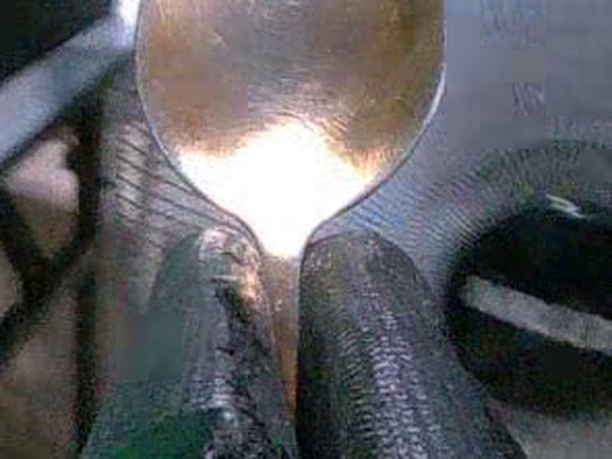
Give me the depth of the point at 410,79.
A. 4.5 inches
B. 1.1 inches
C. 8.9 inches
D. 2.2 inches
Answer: A.
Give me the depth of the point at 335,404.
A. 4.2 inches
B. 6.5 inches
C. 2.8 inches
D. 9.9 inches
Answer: C.
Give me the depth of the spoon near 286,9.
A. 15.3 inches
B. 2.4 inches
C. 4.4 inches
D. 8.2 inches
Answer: C.
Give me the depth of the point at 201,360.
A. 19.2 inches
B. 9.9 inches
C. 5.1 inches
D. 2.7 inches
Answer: D.
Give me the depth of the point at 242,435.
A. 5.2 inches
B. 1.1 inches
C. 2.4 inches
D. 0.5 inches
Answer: C.
